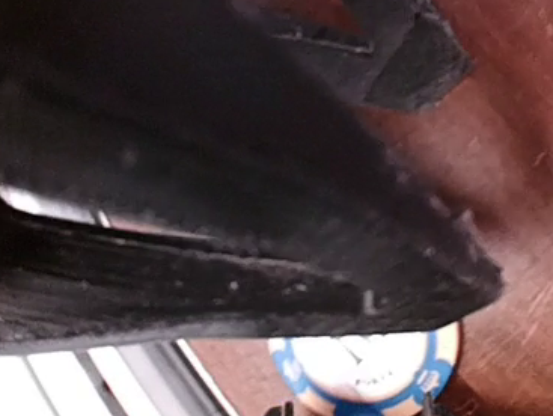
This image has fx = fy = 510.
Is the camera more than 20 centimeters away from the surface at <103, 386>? nope
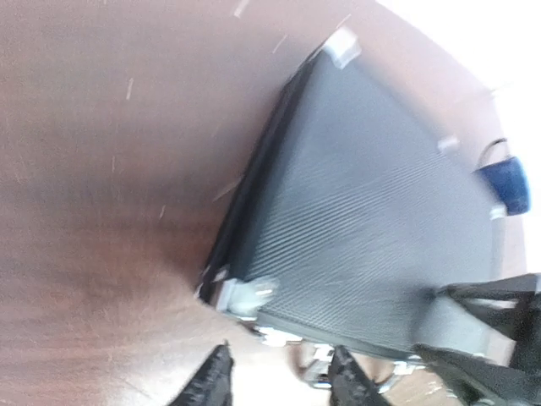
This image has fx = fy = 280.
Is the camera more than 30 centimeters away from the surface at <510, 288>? nope
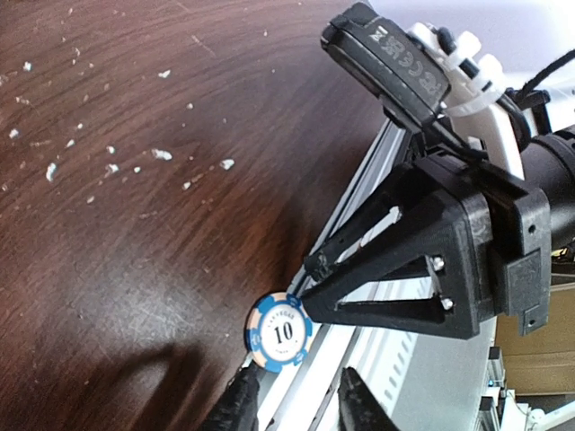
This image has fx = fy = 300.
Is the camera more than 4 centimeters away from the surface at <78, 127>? yep
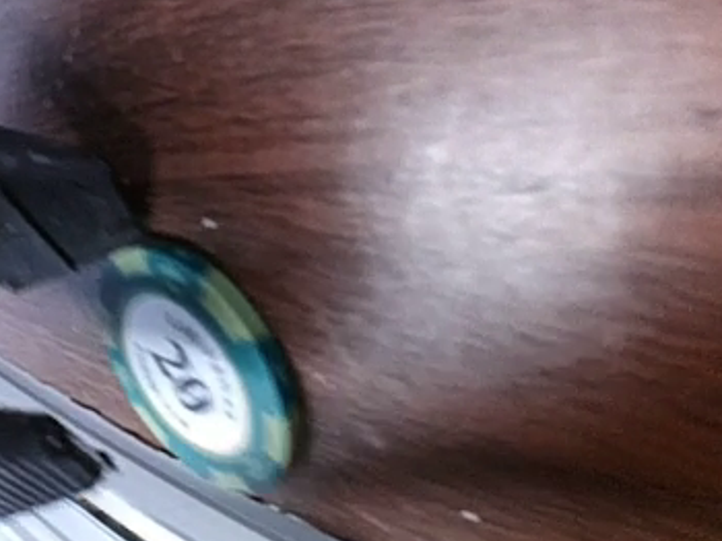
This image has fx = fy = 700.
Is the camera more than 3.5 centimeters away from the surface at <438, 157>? yep
